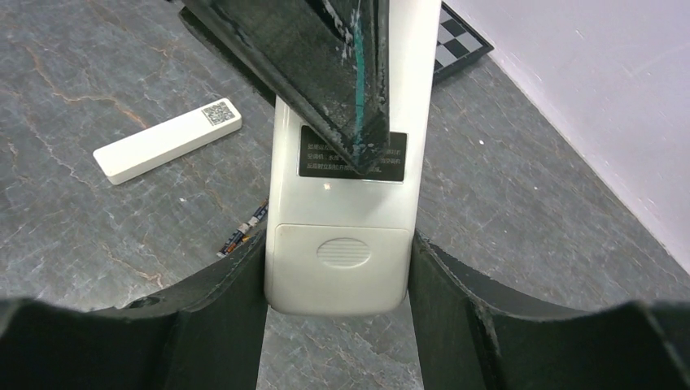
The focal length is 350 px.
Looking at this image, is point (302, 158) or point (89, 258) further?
point (89, 258)

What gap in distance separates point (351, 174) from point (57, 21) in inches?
19.87

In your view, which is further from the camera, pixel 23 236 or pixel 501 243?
pixel 501 243

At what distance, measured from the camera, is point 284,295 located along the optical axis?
12.3 cm

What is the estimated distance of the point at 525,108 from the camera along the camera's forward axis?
1.835 ft

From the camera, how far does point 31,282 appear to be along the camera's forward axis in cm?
29.9

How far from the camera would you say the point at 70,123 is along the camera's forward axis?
0.369m

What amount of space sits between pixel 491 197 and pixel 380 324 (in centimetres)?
23.1

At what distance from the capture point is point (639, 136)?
0.494m

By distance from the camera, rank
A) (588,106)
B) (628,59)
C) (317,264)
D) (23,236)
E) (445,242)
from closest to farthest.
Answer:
(317,264)
(23,236)
(445,242)
(628,59)
(588,106)

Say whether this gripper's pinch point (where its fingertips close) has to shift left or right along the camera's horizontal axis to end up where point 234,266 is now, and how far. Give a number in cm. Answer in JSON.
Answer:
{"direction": "left", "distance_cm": 3.0}

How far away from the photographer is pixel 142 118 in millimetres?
392

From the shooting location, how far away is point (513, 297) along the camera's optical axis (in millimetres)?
78

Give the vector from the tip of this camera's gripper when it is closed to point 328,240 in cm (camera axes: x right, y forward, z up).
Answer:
(-0.4, -2.8, 0.1)

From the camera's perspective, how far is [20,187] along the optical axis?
330mm

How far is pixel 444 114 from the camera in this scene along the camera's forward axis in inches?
20.08

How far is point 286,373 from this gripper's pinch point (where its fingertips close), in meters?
0.224

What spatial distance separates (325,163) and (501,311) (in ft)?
0.235

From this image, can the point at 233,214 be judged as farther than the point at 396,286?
Yes

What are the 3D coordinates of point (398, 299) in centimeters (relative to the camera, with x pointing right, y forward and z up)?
(2.0, 13.1, -3.8)

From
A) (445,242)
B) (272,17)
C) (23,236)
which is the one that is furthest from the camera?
(445,242)

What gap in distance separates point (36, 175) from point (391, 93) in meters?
0.383

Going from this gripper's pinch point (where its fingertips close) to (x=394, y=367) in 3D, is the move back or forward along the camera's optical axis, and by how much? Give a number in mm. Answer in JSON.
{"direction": "forward", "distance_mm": 189}

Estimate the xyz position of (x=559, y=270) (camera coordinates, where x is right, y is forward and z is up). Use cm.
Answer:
(27.0, 43.7, -9.3)

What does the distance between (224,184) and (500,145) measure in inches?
15.17

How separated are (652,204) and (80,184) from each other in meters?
0.735

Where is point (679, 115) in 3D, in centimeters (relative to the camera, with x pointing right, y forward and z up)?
(43.4, 45.1, 10.4)
